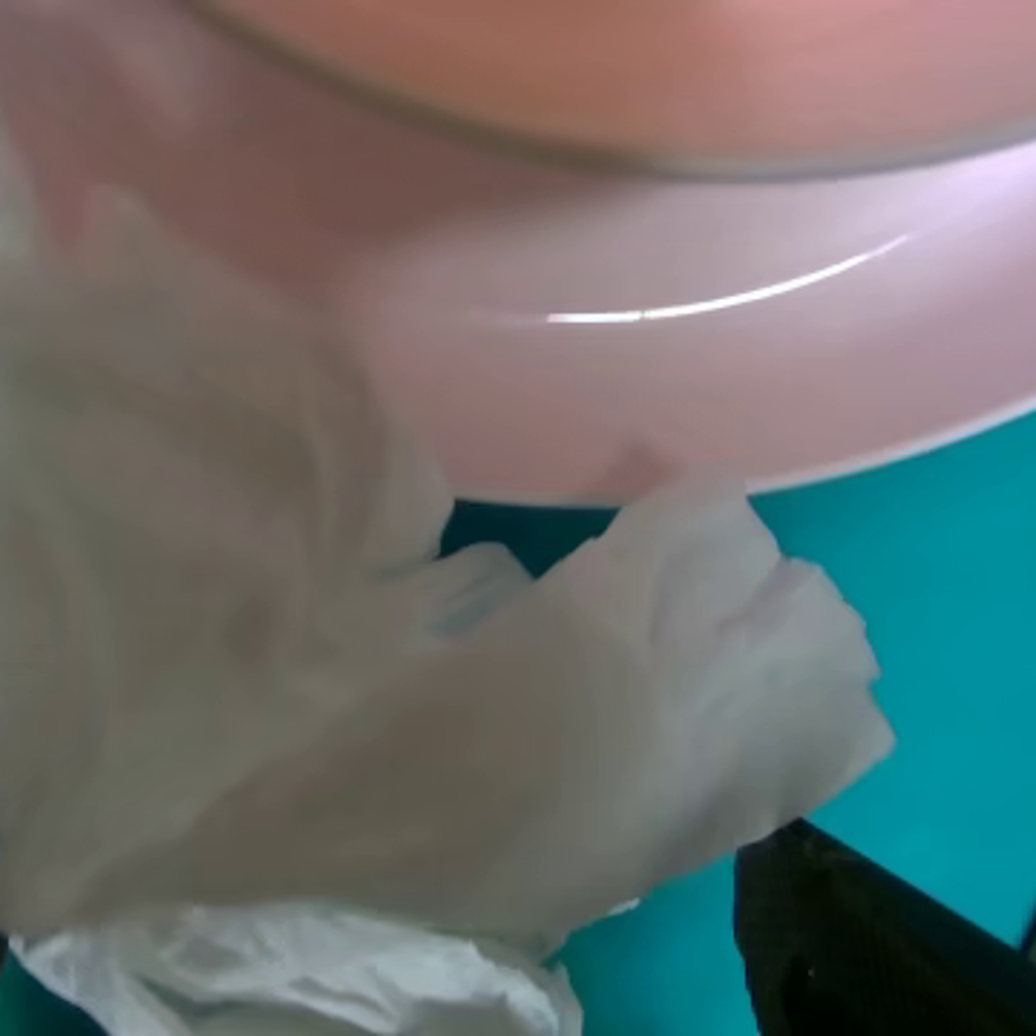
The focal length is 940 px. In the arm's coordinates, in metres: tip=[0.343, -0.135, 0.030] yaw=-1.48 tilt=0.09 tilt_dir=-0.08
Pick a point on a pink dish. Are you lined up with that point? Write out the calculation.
Pink dish: pixel (712, 87)
Going straight down, the gripper lands at: (371, 852)
Offset right in the picture ≈ 0.032 m
Offset up in the picture ≈ 0.072 m
Picture right, in the arm's axes = (cos(yaw), sin(yaw)) = (cos(-1.48), sin(-1.48)) = (0.091, -0.996)
Picture up, in the arm's axes = (-sin(yaw), cos(yaw)) = (0.996, 0.091)
Move = offset right × picture right + offset up × picture up = 0.032 × (0.091, -0.996) + 0.072 × (0.996, 0.091) = (0.075, -0.025) m
Target = tip + move = (0.343, -0.135) + (0.075, -0.025) = (0.418, -0.160) m
Distance to move = √(0.075² + (-0.025)²) = 0.079 m
Lined up (within 0.02 m)? 0.079 ≥ 0.02, so no
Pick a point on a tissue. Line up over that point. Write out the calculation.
Tissue: pixel (355, 752)
Going straight down, the gripper lands at: (371, 852)
Offset right in the picture ≈ -0.001 m
Offset up in the picture ≈ 0.018 m
Picture right, in the arm's axes = (cos(yaw), sin(yaw)) = (cos(-1.48), sin(-1.48)) = (0.091, -0.996)
Picture up, in the arm's axes = (-sin(yaw), cos(yaw)) = (0.996, 0.091)
Move = offset right × picture right + offset up × picture up = -0.001 × (0.091, -0.996) + 0.018 × (0.996, 0.091) = (0.018, 0.003) m
Target = tip + move = (0.343, -0.135) + (0.018, 0.003) = (0.361, -0.132) m
Distance to move = √(0.018² + 0.003²) = 0.018 m
Lined up before moving (within 0.02 m)? 0.018 < 0.02, so yes
